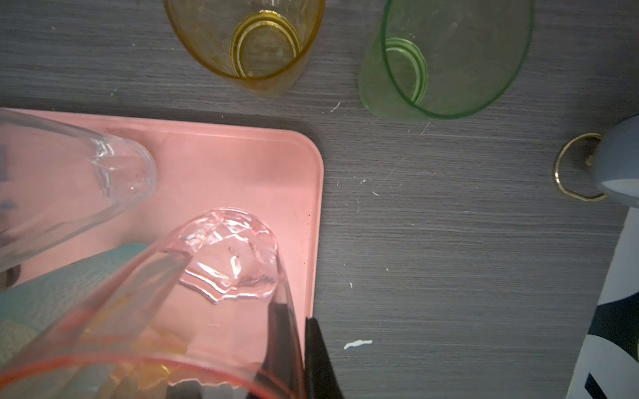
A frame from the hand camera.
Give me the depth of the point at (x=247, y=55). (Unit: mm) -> 199
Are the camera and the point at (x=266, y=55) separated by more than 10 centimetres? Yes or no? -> yes
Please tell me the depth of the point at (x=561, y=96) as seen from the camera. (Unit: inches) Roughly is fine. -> 8
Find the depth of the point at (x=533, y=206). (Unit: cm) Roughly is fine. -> 24
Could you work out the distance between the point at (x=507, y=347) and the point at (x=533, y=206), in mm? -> 164
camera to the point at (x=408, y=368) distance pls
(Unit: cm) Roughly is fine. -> 27
